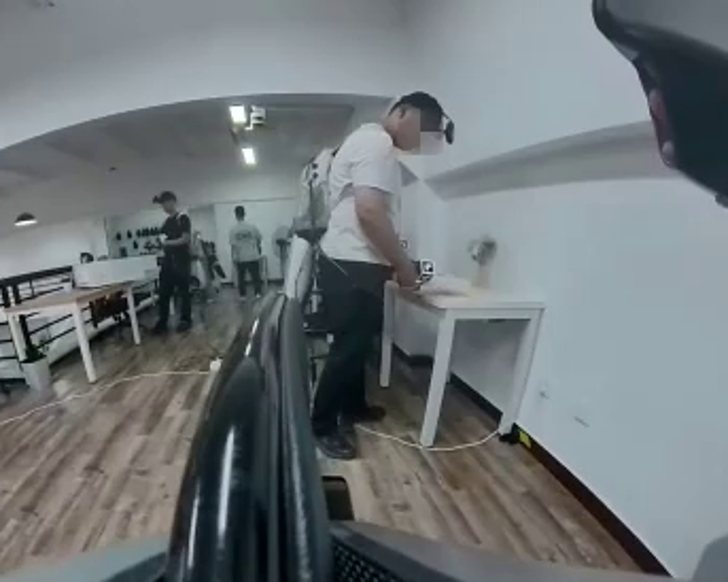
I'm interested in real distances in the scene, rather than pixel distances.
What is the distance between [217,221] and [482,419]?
5.525 meters

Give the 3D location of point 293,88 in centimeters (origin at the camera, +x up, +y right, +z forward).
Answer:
(160.1, -45.6, 238.1)

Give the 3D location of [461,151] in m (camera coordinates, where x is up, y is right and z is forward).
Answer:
(0.905, 0.649, 2.149)

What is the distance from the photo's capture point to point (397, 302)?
3175 mm

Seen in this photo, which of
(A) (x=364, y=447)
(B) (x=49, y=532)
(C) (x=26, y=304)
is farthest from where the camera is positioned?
(C) (x=26, y=304)

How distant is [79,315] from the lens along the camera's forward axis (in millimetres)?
2000

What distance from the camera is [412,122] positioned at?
154.0 cm

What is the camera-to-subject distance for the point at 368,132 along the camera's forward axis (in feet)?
4.909

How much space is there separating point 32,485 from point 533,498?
253.8 centimetres

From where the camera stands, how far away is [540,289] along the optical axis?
174.3cm

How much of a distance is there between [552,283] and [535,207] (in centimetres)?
41.9

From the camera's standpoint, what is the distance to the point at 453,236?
8.448 ft

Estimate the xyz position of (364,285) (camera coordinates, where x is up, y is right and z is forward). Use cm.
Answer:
(2.7, 0.1, 159.9)

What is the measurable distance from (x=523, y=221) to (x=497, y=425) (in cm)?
120.8

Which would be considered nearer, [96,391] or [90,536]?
[90,536]

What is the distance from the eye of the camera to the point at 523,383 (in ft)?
5.803

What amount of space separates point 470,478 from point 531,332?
822 millimetres

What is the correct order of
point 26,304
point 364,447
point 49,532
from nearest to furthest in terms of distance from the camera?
point 49,532 → point 364,447 → point 26,304

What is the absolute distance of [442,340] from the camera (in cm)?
158.0

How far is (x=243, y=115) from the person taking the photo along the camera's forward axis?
426.9 centimetres

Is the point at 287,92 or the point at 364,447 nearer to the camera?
the point at 364,447

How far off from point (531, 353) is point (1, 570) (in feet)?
8.923

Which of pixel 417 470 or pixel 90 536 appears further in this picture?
pixel 417 470
